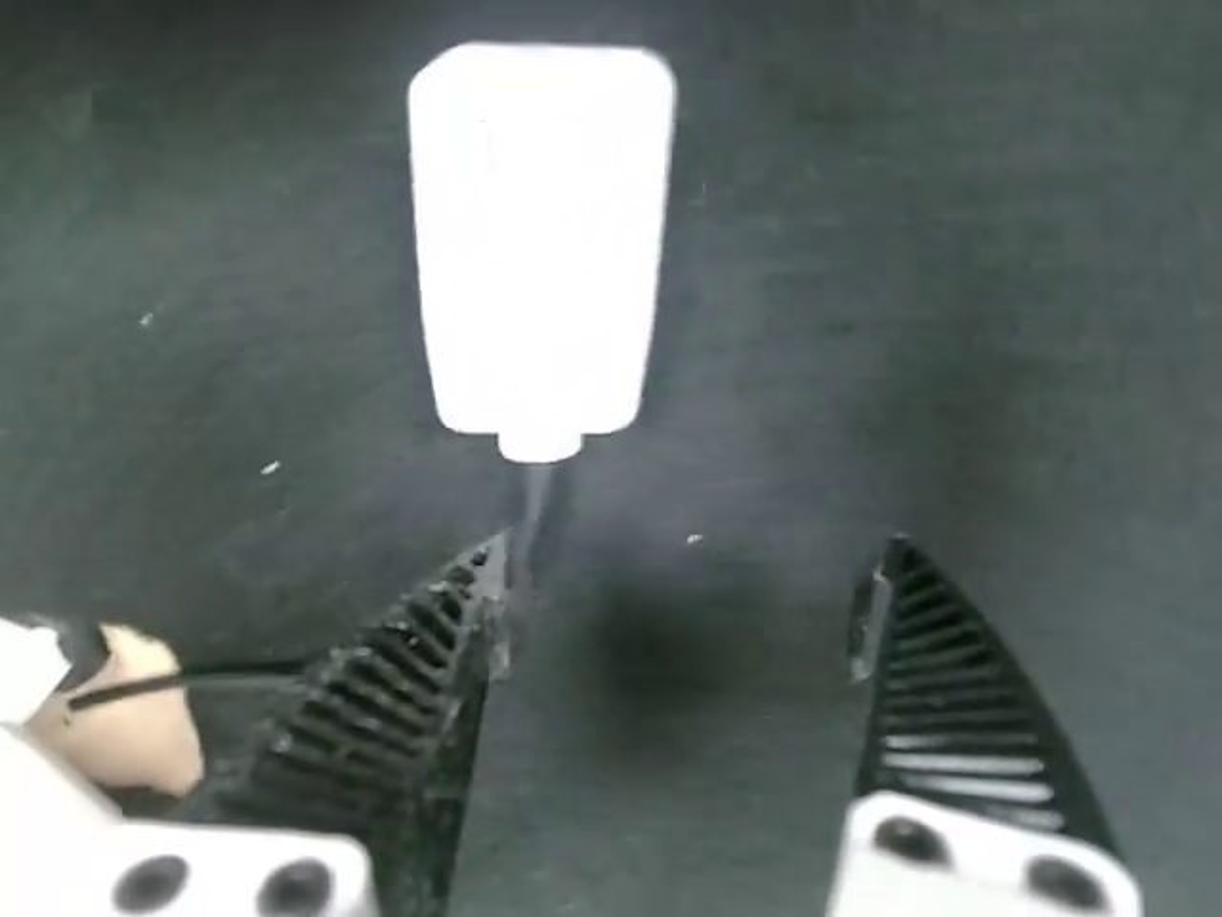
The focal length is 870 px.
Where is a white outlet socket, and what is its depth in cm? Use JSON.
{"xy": [541, 239], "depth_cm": 11.4}
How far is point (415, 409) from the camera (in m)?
0.144
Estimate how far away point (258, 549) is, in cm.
15.8
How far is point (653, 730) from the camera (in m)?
0.176
